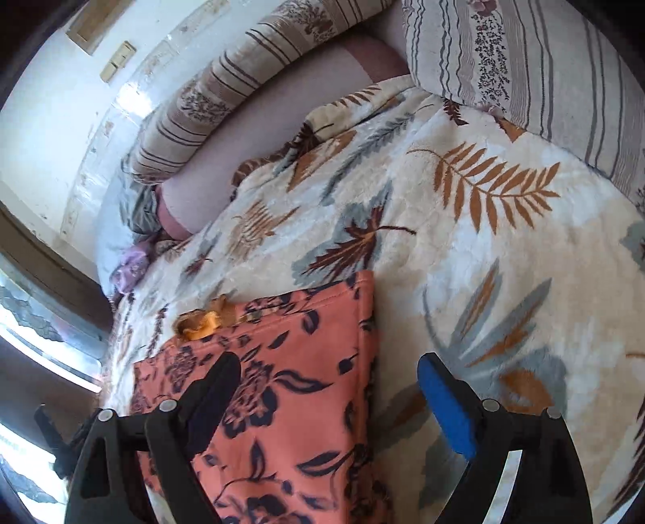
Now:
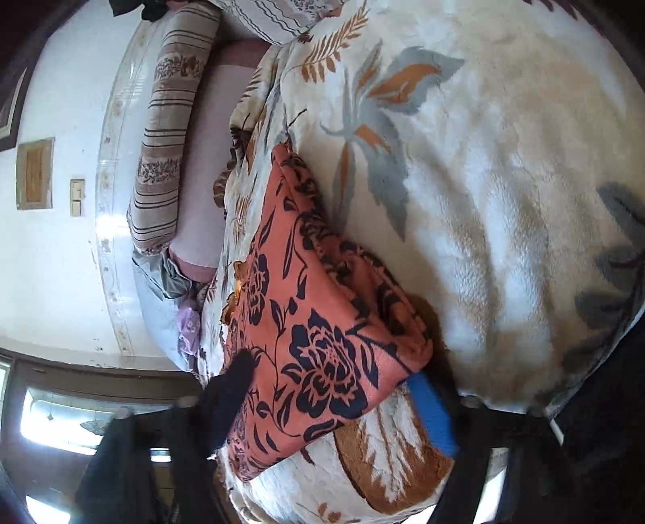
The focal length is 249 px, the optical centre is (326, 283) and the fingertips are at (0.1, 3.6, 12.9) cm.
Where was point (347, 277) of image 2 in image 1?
[365, 518]
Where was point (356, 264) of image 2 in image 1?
[377, 508]
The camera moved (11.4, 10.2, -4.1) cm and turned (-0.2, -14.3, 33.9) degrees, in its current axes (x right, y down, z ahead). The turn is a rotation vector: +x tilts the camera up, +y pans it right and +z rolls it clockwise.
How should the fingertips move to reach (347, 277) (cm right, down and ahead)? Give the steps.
In image 1: (365, 518)
Lens distortion: too large to triangulate
Depth ≈ 11.9 cm
Right of the camera = (x − centre x) × depth ÷ focal length = (347 − 326) × 11.9 ÷ 249 = 1.0 cm
Down from the camera = (y − centre y) × depth ÷ focal length = (277 − 283) × 11.9 ÷ 249 = -0.3 cm
Offset = (right, down, depth) − fingertips = (1.0, -0.3, 11.9) − (0.1, 3.6, 12.9) = (0.9, -3.9, -1.0) cm
Is that point where the fingertips would close? no
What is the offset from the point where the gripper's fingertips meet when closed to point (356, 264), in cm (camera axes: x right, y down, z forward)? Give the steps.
In image 1: (377, 508)
Lens distortion: too large to triangulate
Depth ≈ 12.4 cm
Right of the camera = (x − centre x) × depth ÷ focal length = (356 − 326) × 12.4 ÷ 249 = 1.5 cm
Down from the camera = (y − centre y) × depth ÷ focal length = (264 − 283) × 12.4 ÷ 249 = -0.9 cm
Offset = (right, down, depth) − fingertips = (1.5, -0.9, 12.4) − (0.1, 3.6, 12.9) = (1.4, -4.5, -0.5) cm
Is that point where the fingertips would close? no
